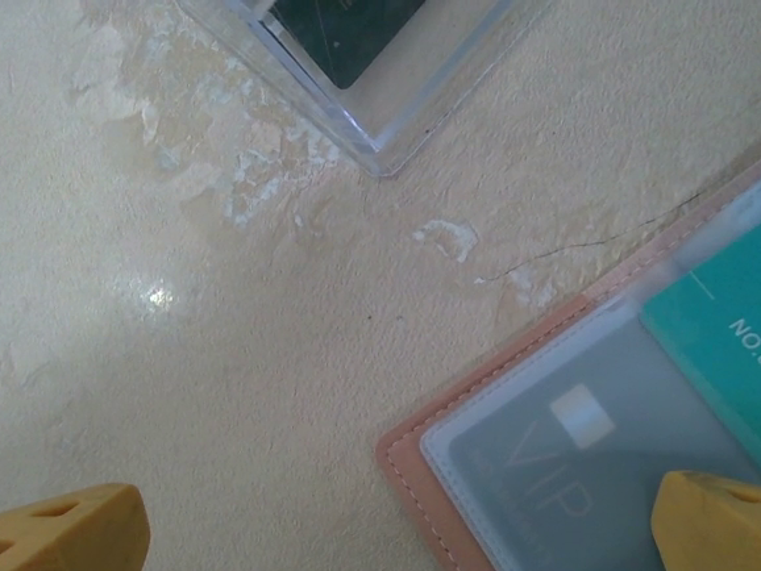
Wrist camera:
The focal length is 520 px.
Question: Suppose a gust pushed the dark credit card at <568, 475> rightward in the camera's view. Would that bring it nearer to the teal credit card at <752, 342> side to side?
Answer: yes

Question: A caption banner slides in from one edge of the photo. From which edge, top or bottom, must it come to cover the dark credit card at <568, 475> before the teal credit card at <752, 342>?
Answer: bottom

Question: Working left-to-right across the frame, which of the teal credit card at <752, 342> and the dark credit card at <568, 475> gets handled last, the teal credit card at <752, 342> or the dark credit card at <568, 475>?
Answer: the teal credit card

